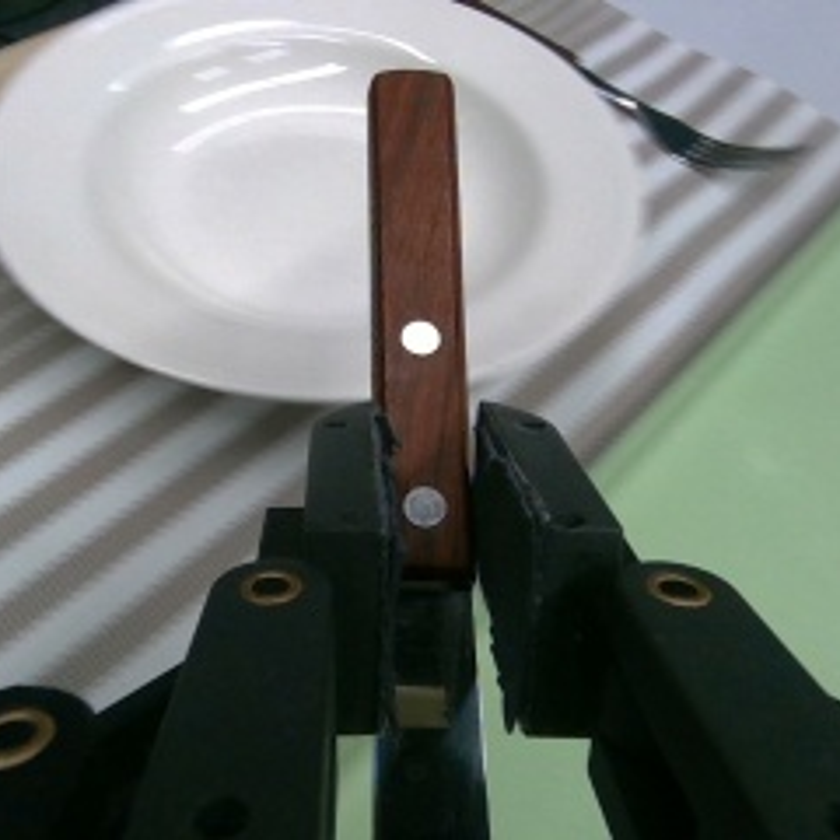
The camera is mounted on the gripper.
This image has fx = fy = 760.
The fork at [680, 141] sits 321 mm from the camera.
